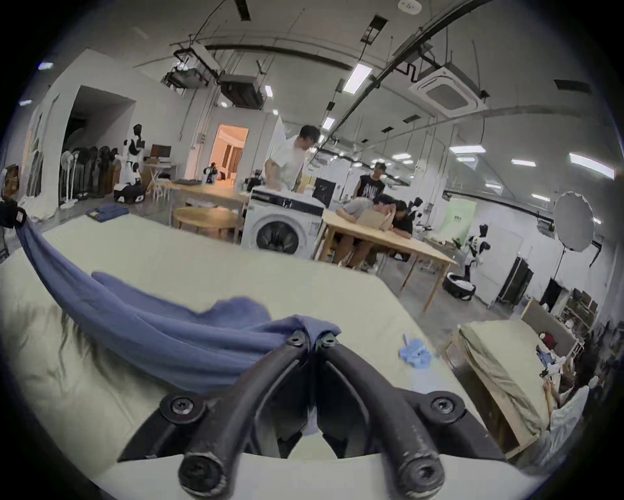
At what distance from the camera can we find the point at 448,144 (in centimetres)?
486.0

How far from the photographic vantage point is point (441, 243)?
3979 mm

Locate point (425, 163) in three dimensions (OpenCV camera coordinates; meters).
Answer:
(4.026, -3.070, 5.290)

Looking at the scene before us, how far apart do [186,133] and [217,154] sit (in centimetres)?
152.9

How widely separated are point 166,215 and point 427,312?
429.0cm

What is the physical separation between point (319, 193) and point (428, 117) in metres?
5.731

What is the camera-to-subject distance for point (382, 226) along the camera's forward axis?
2014mm

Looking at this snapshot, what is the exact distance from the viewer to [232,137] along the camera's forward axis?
18.066 ft

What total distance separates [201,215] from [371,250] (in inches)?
78.82

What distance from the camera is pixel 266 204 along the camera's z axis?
1338mm

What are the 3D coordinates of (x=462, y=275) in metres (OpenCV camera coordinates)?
(3.222, 0.547, 3.086)

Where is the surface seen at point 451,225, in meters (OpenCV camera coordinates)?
(3.734, -0.648, 4.009)

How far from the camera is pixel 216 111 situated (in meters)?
4.558

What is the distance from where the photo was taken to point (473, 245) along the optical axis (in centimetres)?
258.5

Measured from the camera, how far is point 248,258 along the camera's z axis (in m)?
0.857

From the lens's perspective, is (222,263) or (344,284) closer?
(222,263)

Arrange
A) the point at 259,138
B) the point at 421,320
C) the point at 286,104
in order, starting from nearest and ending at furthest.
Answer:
the point at 421,320
the point at 259,138
the point at 286,104

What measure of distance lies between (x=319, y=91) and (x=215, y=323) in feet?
28.422

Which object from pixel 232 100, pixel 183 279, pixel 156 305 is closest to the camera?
pixel 156 305

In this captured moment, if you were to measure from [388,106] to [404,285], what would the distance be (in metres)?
7.132

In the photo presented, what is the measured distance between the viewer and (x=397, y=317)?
2.400ft

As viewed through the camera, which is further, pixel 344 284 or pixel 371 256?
pixel 371 256

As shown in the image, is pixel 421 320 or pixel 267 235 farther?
pixel 421 320
